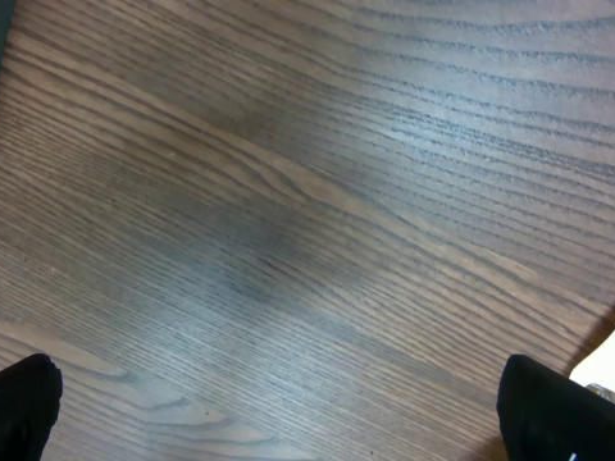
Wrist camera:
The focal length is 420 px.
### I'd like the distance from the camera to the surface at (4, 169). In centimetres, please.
It's about 21.9 cm away.

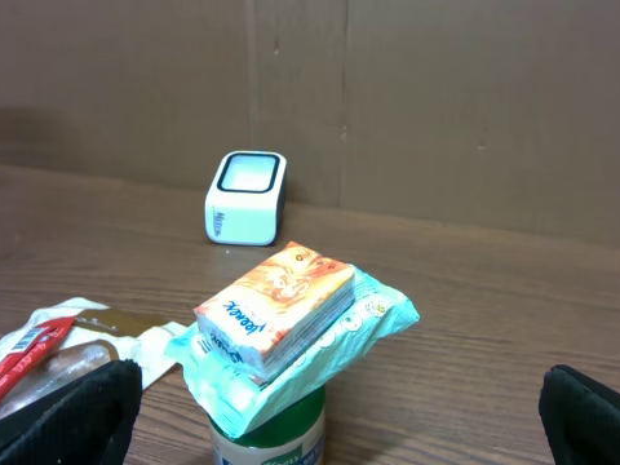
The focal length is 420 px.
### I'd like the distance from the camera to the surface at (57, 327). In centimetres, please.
It's about 34.6 cm away.

